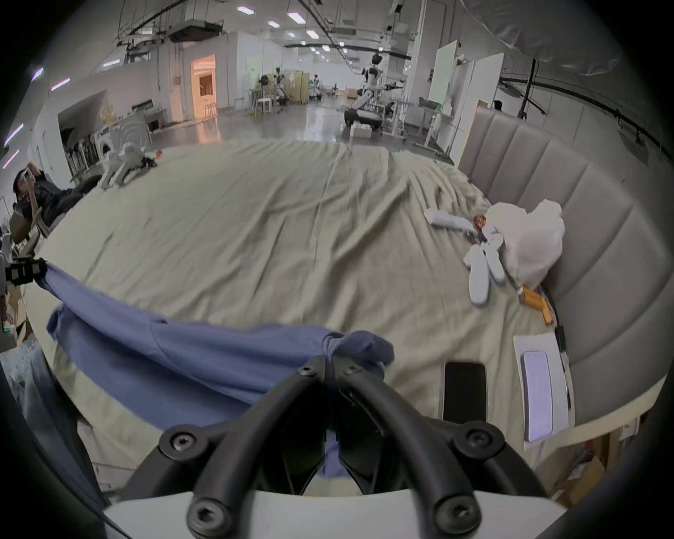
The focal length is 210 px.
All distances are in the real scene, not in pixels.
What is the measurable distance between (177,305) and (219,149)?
0.788m

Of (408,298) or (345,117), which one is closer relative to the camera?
(408,298)

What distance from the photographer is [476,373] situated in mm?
228

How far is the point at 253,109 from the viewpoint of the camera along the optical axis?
4220 millimetres

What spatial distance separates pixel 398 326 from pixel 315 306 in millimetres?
122

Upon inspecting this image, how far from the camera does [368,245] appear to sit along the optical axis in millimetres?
376

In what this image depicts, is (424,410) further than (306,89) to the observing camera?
No

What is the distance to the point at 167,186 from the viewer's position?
0.483 metres

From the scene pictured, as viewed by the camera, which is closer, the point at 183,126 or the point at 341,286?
the point at 341,286

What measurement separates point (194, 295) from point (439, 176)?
2.697 feet

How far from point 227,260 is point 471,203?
70.2 centimetres

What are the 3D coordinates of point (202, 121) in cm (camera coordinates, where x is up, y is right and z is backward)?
(423.3, -380.6, -400.7)

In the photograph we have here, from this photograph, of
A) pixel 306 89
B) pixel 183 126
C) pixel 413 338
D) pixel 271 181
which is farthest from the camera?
pixel 306 89

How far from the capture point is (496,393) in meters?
0.208

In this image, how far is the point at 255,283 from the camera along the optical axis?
0.297 meters

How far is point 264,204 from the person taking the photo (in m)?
0.433

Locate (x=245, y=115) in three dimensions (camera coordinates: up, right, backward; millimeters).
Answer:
(3972, -2340, -4004)

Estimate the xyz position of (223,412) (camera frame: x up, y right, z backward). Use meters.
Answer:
(-0.162, -0.126, -0.171)

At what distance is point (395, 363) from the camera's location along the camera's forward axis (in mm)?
242

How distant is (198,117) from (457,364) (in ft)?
25.970

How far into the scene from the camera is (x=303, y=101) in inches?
200.98

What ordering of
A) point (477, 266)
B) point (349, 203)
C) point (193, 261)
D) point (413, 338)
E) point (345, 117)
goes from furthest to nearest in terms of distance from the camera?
point (345, 117), point (349, 203), point (477, 266), point (193, 261), point (413, 338)

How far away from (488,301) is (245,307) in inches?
16.54
